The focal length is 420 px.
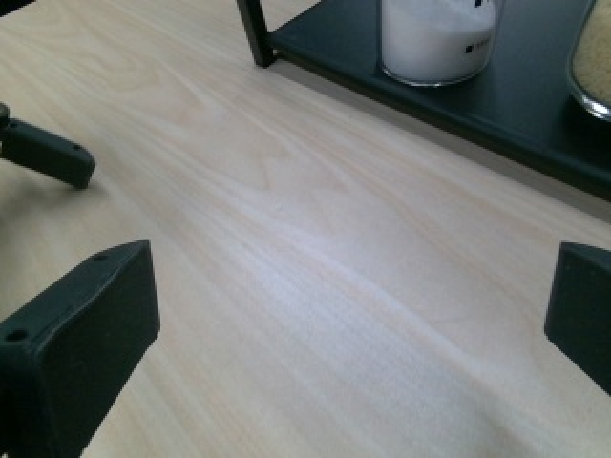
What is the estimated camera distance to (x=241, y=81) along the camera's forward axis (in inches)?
8.63

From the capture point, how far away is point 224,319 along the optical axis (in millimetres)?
138

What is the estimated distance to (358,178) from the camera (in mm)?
168

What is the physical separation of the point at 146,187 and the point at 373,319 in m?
0.113

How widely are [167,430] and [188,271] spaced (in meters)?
0.054

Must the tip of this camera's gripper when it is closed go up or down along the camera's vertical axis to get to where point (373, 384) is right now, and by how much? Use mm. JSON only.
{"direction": "down", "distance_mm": 38}

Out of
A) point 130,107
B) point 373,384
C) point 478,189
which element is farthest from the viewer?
point 130,107

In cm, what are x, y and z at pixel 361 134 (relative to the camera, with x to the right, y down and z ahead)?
(2.5, -4.2, 18.3)

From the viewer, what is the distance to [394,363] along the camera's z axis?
0.121 metres

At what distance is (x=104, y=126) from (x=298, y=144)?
0.102m

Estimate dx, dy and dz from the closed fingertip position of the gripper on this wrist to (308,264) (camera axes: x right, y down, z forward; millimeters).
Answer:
(-10, 6, 35)

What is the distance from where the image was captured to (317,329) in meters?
0.131

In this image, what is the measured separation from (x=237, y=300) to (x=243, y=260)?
16 mm

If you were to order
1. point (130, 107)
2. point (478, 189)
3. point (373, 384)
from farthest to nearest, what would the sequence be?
point (130, 107)
point (478, 189)
point (373, 384)

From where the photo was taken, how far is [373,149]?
17.7 centimetres

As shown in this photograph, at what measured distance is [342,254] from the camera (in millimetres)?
148

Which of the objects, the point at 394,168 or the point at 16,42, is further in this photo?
the point at 16,42

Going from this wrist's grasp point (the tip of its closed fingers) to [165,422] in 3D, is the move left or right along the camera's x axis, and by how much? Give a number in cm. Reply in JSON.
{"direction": "left", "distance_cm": 5.1}

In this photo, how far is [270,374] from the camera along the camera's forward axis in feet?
0.407

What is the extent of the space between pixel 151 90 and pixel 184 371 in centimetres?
15.9

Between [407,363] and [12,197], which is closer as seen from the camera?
[407,363]

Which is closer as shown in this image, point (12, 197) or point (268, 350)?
point (268, 350)

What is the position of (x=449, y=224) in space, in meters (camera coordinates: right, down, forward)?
(0.052, -0.002, 0.149)

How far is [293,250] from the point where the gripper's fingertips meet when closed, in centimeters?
4.2

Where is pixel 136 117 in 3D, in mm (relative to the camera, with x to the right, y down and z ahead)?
(-86, -57, 211)

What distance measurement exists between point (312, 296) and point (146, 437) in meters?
0.063

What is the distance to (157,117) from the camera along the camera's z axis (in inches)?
8.24
